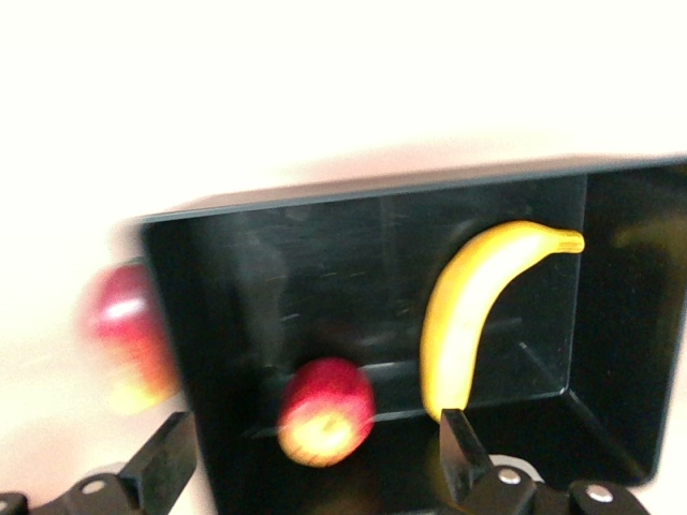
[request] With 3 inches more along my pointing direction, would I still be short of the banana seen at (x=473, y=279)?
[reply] yep
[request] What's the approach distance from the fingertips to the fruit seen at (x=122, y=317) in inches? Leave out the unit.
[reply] 4.5
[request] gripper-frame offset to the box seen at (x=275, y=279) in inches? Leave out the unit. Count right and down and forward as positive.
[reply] (-1.8, -1.3, 6.7)
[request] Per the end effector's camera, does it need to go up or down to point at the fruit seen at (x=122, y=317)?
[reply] up
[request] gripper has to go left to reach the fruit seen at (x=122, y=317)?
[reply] yep
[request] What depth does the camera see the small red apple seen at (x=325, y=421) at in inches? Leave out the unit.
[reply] 12.2
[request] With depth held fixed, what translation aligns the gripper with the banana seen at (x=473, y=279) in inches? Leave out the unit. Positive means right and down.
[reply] (4.1, -1.4)
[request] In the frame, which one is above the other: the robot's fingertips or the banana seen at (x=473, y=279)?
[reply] the banana seen at (x=473, y=279)
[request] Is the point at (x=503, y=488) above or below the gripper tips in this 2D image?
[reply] below
